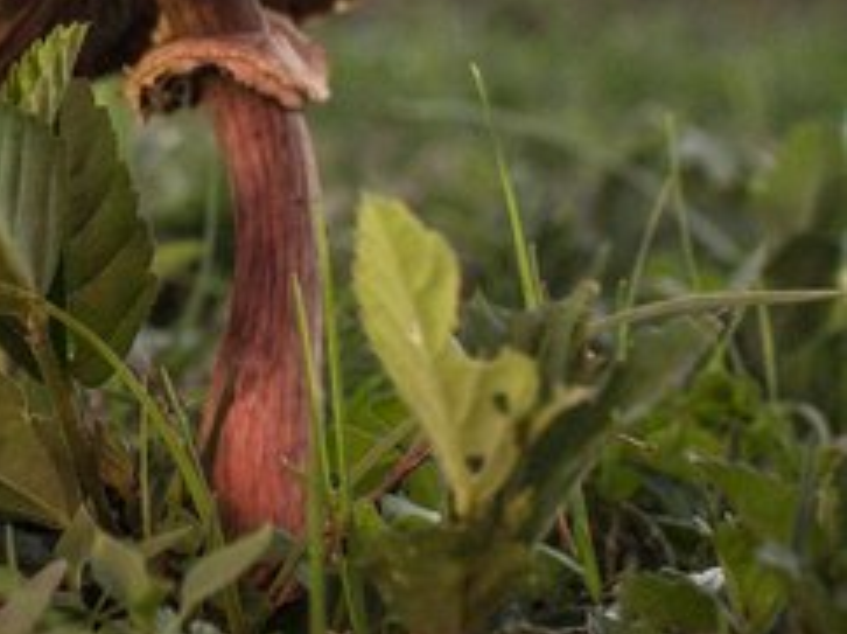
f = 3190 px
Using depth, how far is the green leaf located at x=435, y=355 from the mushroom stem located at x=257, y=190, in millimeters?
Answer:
92 millimeters
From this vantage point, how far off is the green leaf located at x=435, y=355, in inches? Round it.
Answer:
11 inches
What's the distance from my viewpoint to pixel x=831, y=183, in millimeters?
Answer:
437 millimeters
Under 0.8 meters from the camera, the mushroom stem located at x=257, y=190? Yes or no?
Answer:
yes
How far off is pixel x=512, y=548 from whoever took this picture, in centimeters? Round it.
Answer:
29 centimeters
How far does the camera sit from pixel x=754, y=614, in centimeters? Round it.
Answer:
31 centimeters
